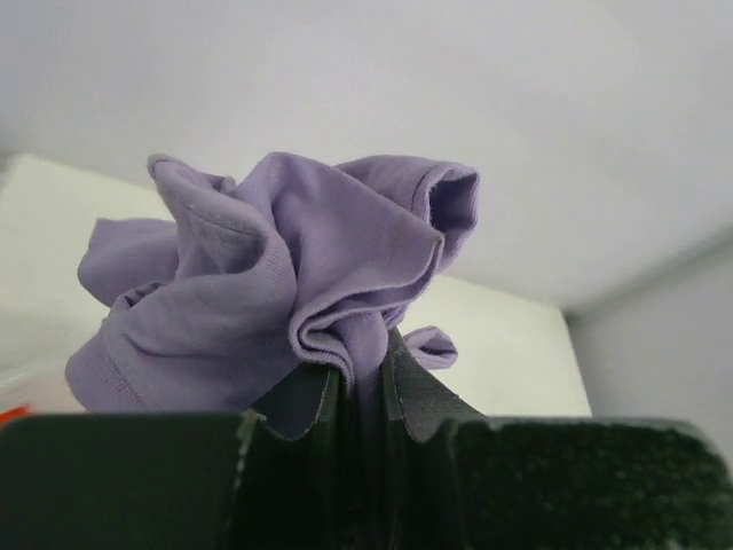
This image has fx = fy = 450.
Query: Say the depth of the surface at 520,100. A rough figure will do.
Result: 55 centimetres
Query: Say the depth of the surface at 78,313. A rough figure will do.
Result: 54 centimetres
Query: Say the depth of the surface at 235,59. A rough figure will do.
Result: 50 centimetres
